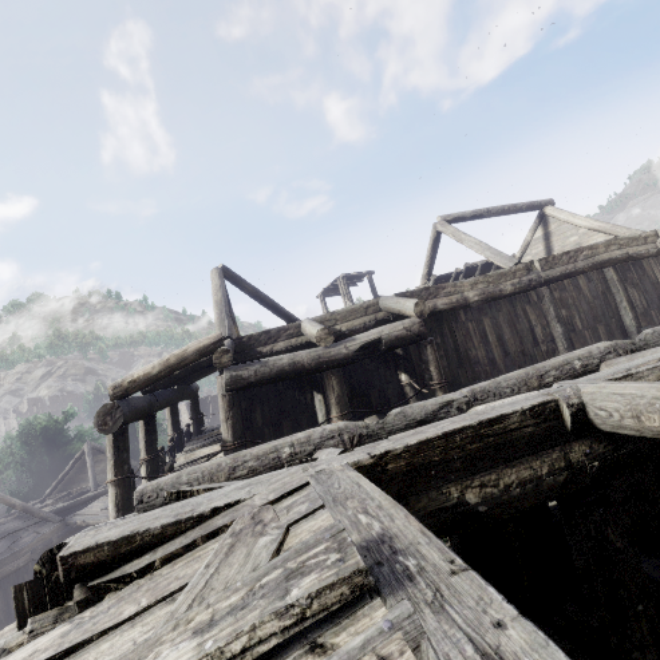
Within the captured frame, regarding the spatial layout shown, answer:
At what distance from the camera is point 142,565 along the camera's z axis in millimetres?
2938

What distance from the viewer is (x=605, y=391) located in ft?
11.9

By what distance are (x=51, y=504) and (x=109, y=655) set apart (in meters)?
35.7

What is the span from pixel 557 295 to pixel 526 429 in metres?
10.5

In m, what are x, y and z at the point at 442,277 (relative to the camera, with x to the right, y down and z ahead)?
(5.33, -2.49, 20.11)

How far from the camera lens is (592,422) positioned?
379cm

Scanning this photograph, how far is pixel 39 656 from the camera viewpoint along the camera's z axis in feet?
7.86

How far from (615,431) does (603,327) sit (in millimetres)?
10855

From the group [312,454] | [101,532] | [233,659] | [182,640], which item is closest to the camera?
[233,659]

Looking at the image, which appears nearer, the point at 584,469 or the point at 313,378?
the point at 584,469

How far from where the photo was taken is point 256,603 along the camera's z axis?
5.75 feet

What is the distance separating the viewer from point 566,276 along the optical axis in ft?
42.0

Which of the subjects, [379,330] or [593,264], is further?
[593,264]

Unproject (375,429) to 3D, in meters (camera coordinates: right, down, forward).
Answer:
(0.60, 1.29, 5.68)

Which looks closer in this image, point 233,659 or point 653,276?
point 233,659

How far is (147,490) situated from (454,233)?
14235 mm

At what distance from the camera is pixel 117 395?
8838mm

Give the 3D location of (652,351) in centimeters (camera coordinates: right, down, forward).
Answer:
(413, 27, 547)

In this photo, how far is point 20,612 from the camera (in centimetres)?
304

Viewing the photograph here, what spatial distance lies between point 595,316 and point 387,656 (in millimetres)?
13877

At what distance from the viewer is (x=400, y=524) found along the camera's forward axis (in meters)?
2.21

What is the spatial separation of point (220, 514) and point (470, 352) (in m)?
10.1

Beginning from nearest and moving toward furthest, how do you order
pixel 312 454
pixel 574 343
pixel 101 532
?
pixel 101 532
pixel 312 454
pixel 574 343
